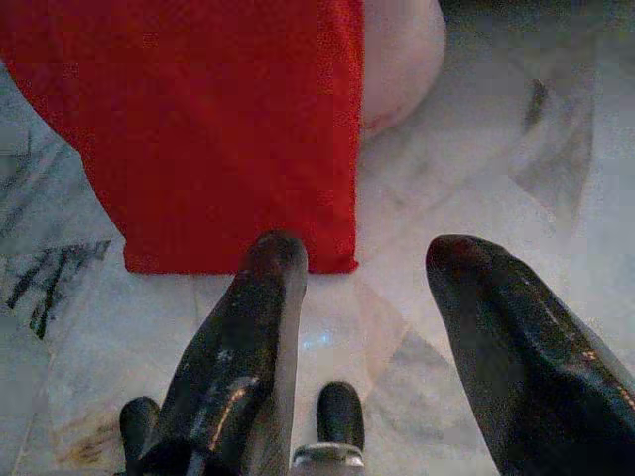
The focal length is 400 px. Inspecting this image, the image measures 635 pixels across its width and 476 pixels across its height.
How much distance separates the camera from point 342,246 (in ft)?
1.957

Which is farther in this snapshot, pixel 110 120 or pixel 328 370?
pixel 328 370

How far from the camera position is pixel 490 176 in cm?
67.9

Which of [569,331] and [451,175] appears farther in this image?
[451,175]

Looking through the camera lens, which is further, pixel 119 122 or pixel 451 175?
pixel 451 175

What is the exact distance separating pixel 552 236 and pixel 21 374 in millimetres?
916

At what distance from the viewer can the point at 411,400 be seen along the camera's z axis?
0.607 m

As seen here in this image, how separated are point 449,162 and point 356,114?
11.54 inches

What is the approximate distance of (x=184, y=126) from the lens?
407 mm

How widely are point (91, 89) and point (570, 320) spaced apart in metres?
0.431

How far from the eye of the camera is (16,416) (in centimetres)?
66.1

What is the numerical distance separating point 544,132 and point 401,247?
1.075 feet

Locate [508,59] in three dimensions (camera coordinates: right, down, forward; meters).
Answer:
(0.361, -0.329, 0.757)

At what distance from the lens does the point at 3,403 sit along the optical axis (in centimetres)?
66.7

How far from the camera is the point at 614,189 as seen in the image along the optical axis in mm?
660

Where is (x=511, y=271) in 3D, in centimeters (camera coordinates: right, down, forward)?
(3.5, 0.7, 7.3)

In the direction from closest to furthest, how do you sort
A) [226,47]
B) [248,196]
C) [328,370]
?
[226,47]
[248,196]
[328,370]

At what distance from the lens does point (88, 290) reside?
0.689 m

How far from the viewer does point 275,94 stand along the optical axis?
393 millimetres

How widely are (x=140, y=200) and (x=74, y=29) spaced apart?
212mm

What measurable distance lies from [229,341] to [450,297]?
2.08 inches

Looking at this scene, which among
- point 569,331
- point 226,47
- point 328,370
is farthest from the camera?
point 328,370

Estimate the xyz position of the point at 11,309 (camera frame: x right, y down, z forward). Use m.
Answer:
(-0.539, 0.135, 0.696)
